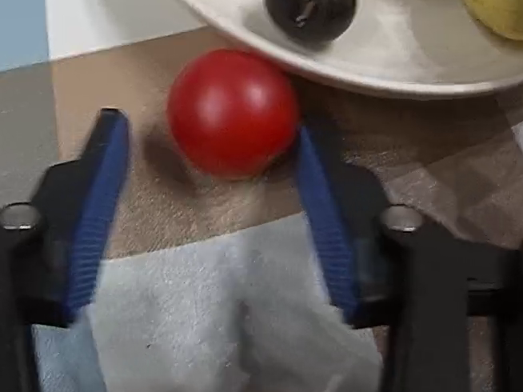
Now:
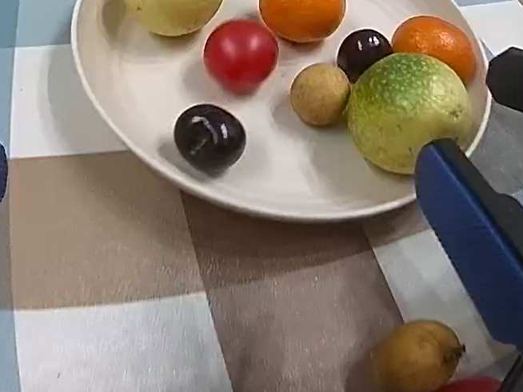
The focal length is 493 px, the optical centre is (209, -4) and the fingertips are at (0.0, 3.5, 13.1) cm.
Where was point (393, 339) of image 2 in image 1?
out of view
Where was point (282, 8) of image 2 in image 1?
out of view
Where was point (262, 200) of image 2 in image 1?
[388, 74]
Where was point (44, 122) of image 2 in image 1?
[89, 8]
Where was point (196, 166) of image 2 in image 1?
[296, 39]
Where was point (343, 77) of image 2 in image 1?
out of view
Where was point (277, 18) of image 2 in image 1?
out of view
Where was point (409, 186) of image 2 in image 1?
out of view
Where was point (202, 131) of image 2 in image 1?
out of view
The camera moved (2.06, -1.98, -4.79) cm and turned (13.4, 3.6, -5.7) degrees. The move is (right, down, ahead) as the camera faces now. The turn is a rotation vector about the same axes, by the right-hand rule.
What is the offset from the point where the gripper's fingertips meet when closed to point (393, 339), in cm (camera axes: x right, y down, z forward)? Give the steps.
Same point in image 1: out of view, so can't triangulate
Estimated depth ~ 13.7 cm
Right of the camera ~ 6.6 cm
Down from the camera ~ 12.4 cm
Offset = (right, down, depth) - fingertips = (6.6, 12.4, 13.7) - (0.0, 3.5, 13.1) = (6.6, 8.9, 0.6) cm
Between the fingers? no
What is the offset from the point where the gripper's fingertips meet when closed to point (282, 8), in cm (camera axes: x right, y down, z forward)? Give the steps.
Same point in image 1: out of view, so can't triangulate
Estimated depth ~ 26.6 cm
Right of the camera = (x - centre x) * depth / focal length = (282 - 209) * 26.6 / 493 = 3.9 cm
Down from the camera = (y - centre y) * depth / focal length = (8 - (-4)) * 26.6 / 493 = 0.6 cm
Offset = (right, down, depth) - fingertips = (3.9, 0.6, 26.6) - (0.0, 3.5, 13.1) = (3.9, -2.9, 13.5) cm
Between the fingers? no
